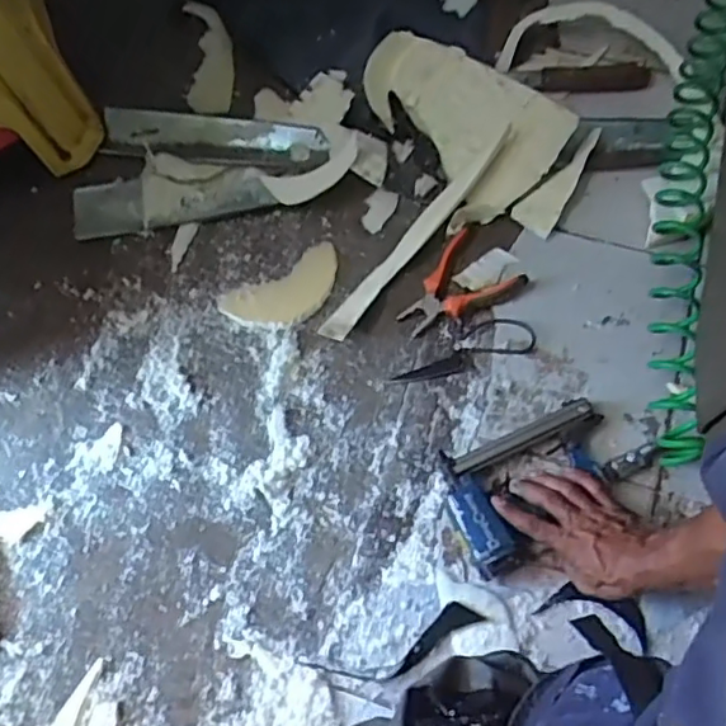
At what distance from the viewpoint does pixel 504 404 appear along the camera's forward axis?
866mm

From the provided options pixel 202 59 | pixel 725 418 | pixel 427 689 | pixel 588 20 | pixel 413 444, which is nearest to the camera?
pixel 427 689

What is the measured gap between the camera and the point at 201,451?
2.793 feet

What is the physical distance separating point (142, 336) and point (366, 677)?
473 millimetres

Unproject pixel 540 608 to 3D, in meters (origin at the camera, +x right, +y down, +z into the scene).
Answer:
(0.186, 0.258, 0.773)

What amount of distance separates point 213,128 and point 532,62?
49.1 centimetres

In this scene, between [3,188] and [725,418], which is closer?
[725,418]

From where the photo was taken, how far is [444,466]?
805 mm

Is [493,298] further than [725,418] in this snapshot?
Yes

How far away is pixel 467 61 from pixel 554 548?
631 mm

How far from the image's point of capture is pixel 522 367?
0.879 m

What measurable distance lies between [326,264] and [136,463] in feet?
1.093

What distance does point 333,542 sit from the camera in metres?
0.817

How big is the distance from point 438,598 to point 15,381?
558mm

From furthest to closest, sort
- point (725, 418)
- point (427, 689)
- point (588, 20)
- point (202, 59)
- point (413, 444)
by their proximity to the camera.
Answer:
point (588, 20) > point (202, 59) > point (413, 444) > point (725, 418) > point (427, 689)

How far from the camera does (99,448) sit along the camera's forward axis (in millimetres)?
852

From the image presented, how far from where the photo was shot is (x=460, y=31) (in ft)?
4.229

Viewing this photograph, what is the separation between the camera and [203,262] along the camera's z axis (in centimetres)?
93.2

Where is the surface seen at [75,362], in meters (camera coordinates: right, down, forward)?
(-0.350, -0.001, 0.894)

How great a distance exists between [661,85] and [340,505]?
78.9 centimetres

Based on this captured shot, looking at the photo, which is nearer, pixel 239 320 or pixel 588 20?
pixel 239 320

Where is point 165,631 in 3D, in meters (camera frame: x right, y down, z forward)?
(-0.210, 0.285, 0.780)

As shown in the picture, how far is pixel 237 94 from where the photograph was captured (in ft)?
3.314
